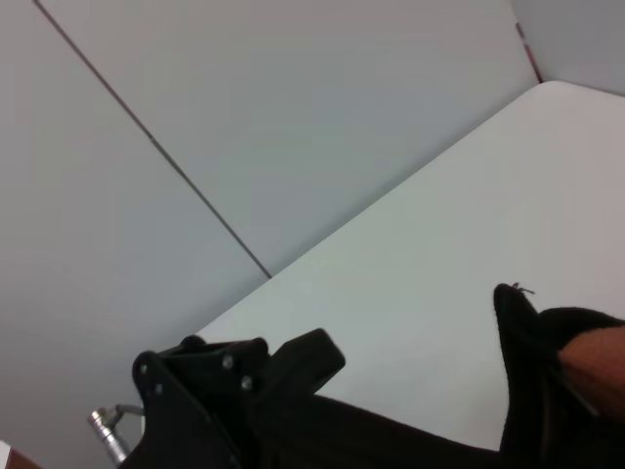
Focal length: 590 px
Pixel [256, 262] lies at roughly sixty-nine centimetres from the camera.
Comparing pixel [174, 20] and pixel [579, 238], the smaller distance from the camera belongs to pixel [579, 238].
Measured from the camera, the closer of pixel [214, 255] and pixel [581, 294] is pixel [581, 294].
Going straight from pixel [581, 294] to pixel [328, 117] covers thirty-three centimetres.
From the lens, pixel [65, 326] is about sixty-six centimetres away.
